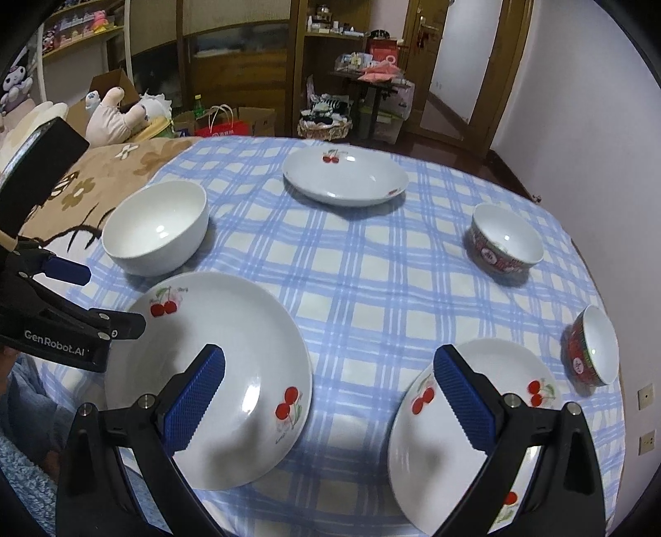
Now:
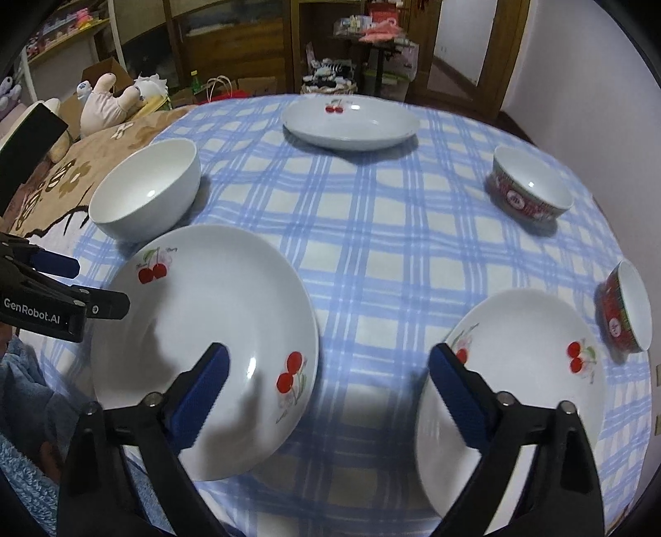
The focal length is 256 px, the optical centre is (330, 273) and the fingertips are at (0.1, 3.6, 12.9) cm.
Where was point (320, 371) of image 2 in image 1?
[312, 403]
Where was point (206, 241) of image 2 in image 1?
[214, 286]
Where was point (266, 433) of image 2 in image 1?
[266, 452]
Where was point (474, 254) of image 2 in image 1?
[447, 307]
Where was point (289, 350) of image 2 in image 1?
[286, 385]
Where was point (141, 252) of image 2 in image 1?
[154, 289]
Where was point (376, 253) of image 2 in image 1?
[361, 305]
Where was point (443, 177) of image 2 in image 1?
[425, 234]
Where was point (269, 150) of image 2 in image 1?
[270, 199]
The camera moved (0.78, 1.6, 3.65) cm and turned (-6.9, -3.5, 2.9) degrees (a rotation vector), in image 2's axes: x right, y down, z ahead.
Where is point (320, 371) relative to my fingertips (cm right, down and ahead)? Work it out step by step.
In image 1: (312, 403)
Lens distortion: too large to triangulate
Depth by eye ≈ 15.9 cm
Right of the camera ≈ -0.6 cm
Down from the camera ≈ 6.4 cm
From the fingertips = (right, down, depth) - fingertips = (-0.6, 6.4, 15.9) - (0.1, 3.6, 12.9) = (-0.7, 2.8, 3.0) cm
Is that point where the fingertips would close? no
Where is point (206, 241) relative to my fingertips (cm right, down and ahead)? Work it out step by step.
In image 1: (214, 286)
Lens distortion: too large to triangulate
Depth by eye ≈ 18.9 cm
Right of the camera ≈ -10.0 cm
Down from the camera ≈ -2.6 cm
From the fingertips = (right, down, depth) - fingertips = (-10.0, -2.6, 18.9) - (0.1, 3.6, 12.9) = (-10.1, -6.2, 6.0) cm
Is that point where the fingertips would close? no
